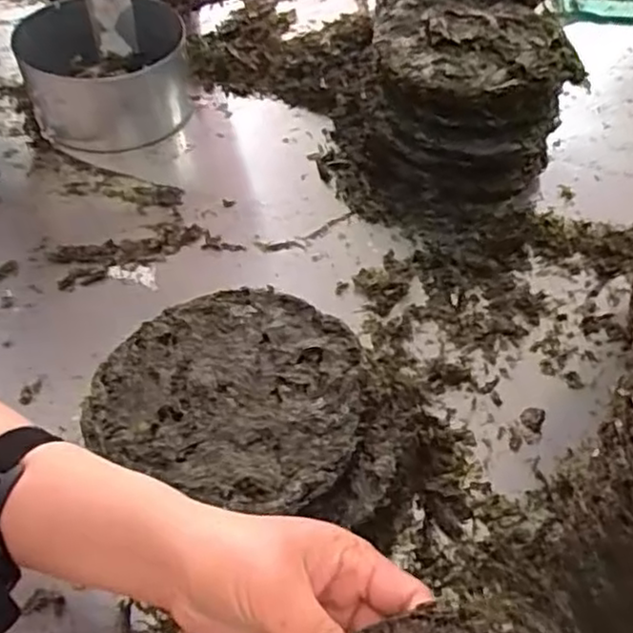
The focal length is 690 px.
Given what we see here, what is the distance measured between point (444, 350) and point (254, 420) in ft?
0.697

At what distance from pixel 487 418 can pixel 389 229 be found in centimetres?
24.2

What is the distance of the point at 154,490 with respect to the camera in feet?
1.113

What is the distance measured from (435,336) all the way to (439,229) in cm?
13.8

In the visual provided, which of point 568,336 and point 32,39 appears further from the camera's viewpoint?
point 32,39

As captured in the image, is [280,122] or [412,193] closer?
[412,193]

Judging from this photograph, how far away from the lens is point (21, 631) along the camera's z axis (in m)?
0.467

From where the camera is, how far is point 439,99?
2.311 feet

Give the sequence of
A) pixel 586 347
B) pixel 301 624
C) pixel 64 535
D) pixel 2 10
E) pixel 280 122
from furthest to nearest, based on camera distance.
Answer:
pixel 2 10 → pixel 280 122 → pixel 586 347 → pixel 64 535 → pixel 301 624

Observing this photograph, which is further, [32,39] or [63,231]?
[32,39]

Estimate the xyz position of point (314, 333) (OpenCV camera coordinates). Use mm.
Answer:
(-2, 13, 537)

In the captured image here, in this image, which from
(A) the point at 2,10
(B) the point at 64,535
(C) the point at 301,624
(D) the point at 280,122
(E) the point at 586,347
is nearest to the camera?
(C) the point at 301,624

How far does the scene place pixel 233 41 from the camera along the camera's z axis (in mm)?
942

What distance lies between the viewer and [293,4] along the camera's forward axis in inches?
40.96

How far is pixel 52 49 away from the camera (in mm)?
873

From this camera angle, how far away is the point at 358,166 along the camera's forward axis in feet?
2.522

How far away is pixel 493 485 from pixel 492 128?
38.7 centimetres

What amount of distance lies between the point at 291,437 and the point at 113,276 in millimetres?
291

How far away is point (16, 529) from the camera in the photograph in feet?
1.113

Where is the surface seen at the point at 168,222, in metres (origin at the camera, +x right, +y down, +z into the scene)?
(-0.154, -0.098, 0.727)

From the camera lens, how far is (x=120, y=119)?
81.2 centimetres

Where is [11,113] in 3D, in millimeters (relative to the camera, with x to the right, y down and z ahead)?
(-369, -246, 855)

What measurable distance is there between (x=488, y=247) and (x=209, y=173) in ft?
1.079
